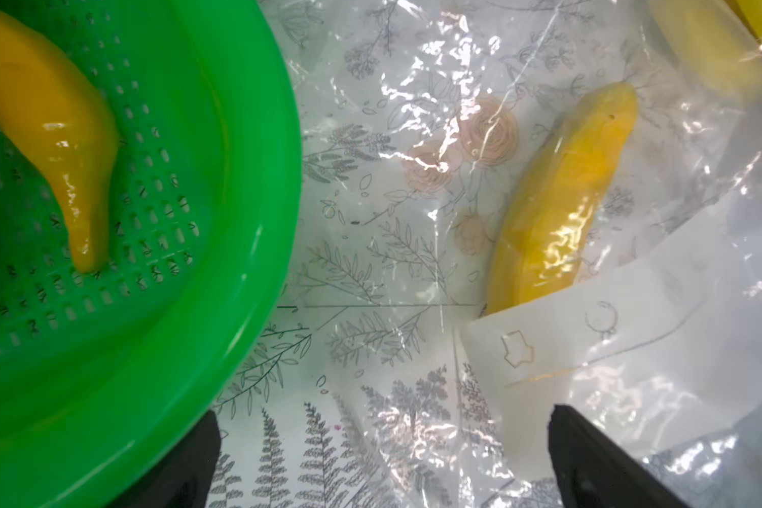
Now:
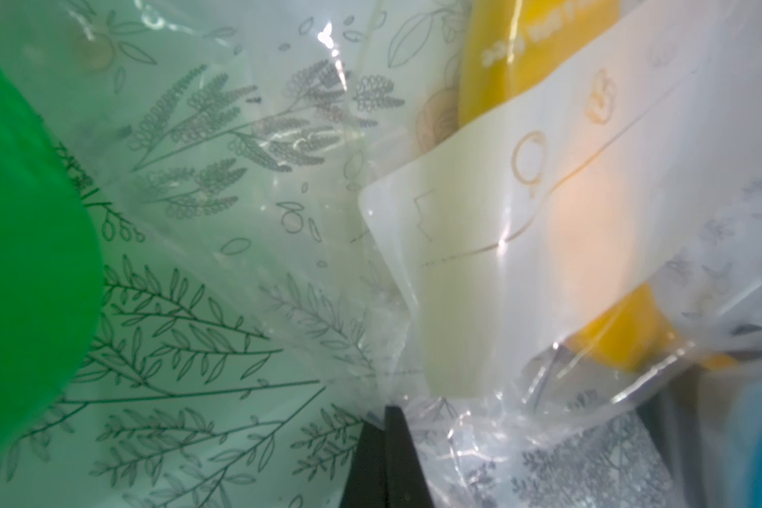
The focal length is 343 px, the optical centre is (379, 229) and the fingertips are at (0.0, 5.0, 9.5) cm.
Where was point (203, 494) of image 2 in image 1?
[267, 368]
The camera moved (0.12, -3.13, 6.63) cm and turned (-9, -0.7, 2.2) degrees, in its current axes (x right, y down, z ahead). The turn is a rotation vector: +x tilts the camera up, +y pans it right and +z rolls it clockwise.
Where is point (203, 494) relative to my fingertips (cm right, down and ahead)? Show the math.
Match in image 1: (267, 368)
Lens distortion: small
Corrected for the turn = (267, 368) rotated by (9, 0.7, -2.2) degrees = (281, 312)
Parallax in y = 312 - 494 = -182 px
Pixels from centre = 312 - 229 = 83 px
Depth = (focal length * move down - pixels from centre * move ahead) / parallax = (343 * (-3.13) - 83 * 6.63) / (-182) = (-1073.59 - 550.29) / (-182) = -1623.88 / (-182) = 8.9 cm
Right of the camera: about -4.6 cm
Down from the camera: about 6.5 cm
From the fingertips = (right, down, depth) - fingertips = (-4.6, 6.5, 8.9) - (0.0, 5.0, 9.5) = (-4.6, 1.5, -0.6) cm
Between the fingers? maybe
